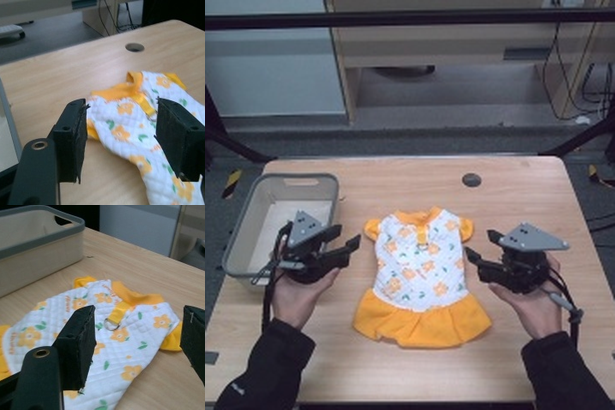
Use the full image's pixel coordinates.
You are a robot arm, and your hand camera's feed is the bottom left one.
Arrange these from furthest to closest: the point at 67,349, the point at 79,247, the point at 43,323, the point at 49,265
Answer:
the point at 79,247 → the point at 49,265 → the point at 43,323 → the point at 67,349

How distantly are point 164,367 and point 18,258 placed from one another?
0.303 m

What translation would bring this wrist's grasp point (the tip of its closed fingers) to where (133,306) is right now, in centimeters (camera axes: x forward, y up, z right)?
(19.8, 0.9, 3.2)

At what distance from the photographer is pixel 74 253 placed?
434 mm

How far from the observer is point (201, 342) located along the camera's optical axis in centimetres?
7.7

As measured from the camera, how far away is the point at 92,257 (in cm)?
47.9

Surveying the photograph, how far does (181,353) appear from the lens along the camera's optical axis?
263mm

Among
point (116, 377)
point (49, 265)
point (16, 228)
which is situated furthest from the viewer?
point (16, 228)

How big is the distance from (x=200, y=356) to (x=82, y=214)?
5.354 ft

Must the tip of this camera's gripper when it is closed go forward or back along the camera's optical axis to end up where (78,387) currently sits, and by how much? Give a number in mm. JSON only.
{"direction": "back", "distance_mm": 34}

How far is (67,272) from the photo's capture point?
42.6cm

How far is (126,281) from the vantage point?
1.310 ft

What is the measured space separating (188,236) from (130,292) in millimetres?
1453

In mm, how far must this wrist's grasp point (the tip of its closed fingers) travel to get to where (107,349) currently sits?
156

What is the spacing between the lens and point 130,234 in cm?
152.0

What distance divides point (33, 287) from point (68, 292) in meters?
0.103

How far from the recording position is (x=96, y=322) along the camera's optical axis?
29.4 cm

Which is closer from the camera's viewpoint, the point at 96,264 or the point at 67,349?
the point at 67,349

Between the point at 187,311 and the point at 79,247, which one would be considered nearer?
the point at 187,311

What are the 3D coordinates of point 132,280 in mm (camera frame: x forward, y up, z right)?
(401, 59, 67)

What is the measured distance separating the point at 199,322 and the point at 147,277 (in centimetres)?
34.6

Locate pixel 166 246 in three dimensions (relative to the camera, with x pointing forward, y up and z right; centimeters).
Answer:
(138.0, 47.0, 49.6)

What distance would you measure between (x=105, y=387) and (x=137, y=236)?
4.831 ft

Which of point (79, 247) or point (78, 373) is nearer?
point (78, 373)

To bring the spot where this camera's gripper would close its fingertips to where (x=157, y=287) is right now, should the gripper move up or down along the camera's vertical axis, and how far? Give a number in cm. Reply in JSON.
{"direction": "up", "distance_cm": 4.9}

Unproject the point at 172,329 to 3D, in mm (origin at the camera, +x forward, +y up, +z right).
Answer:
(275, -33, 107)

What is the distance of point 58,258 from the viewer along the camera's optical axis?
1.339ft
